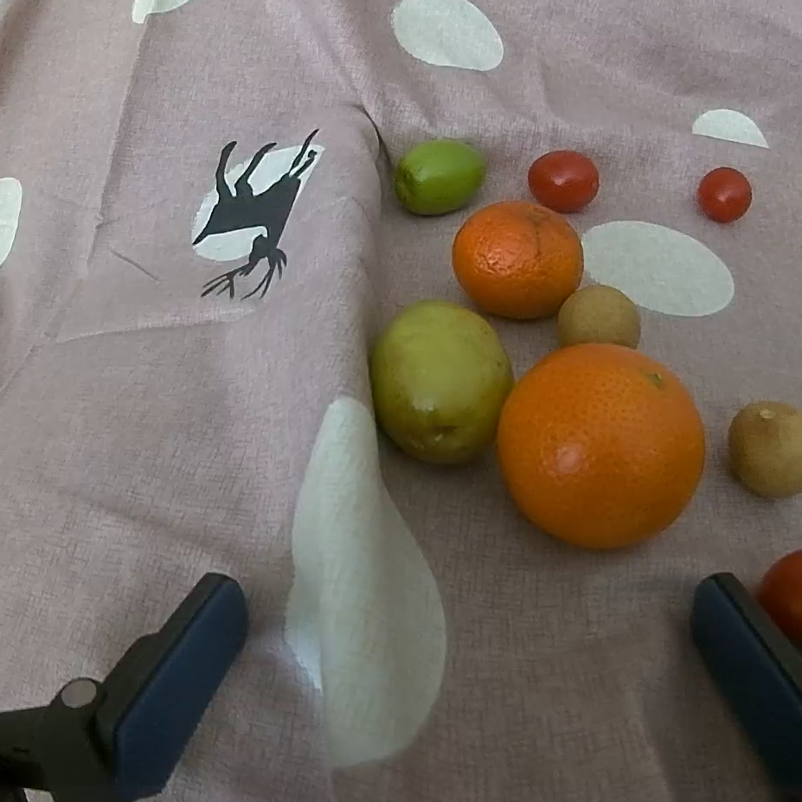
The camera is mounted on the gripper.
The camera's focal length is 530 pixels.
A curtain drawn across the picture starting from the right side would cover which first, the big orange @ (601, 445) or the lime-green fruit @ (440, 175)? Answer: The big orange
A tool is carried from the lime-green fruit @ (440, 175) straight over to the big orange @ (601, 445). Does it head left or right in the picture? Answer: Right
